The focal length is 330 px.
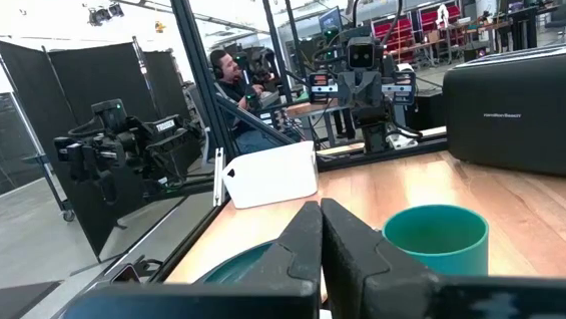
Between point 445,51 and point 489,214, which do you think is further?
point 445,51

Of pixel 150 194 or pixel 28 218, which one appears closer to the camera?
pixel 150 194

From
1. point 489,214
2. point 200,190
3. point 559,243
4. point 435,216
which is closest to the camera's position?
point 435,216

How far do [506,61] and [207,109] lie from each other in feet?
1.97

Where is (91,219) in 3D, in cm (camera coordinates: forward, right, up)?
(291.5, -173.5, -54.0)

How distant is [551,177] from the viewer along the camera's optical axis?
0.49 m

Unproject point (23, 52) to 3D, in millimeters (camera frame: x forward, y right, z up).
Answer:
(2734, -2197, 904)

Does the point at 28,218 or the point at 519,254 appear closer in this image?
the point at 519,254

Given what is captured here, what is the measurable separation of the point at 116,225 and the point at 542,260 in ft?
11.93

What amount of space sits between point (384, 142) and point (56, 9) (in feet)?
15.00

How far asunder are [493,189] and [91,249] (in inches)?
133.72

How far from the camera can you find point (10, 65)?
252.5 centimetres

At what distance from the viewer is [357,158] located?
76.2 cm

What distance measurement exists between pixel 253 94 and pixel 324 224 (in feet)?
7.71

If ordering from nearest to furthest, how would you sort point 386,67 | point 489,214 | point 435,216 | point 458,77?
point 435,216, point 489,214, point 458,77, point 386,67

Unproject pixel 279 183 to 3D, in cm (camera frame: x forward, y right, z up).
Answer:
(65.7, -0.6, -4.7)

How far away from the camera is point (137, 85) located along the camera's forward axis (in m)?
3.64

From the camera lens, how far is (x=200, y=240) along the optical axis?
1.967ft

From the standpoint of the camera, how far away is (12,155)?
4.04m

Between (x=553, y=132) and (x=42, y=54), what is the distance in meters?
3.74

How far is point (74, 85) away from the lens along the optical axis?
3209 millimetres

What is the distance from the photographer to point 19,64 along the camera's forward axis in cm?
263.1

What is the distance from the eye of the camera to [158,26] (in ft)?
15.26
